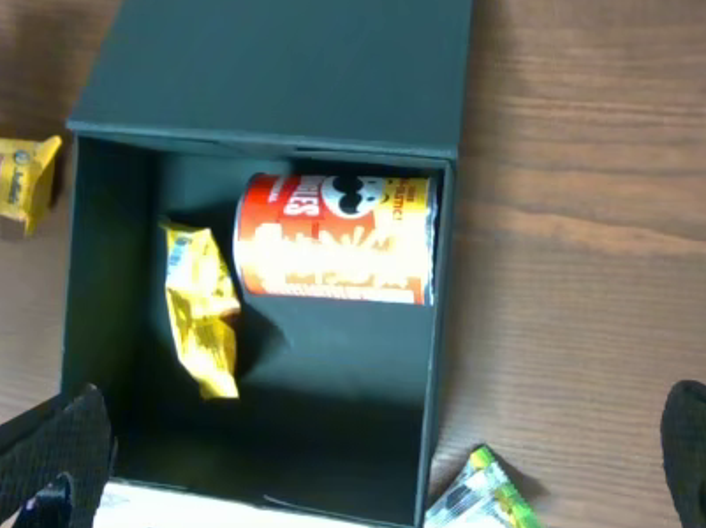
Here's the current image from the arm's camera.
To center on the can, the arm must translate left.
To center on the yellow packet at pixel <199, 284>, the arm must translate left.
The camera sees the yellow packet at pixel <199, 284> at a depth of 33.7 centimetres.
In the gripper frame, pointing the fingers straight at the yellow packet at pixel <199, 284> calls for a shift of 10.6 centimetres to the left and 10.5 centimetres down.
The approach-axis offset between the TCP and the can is 18.3 centimetres.
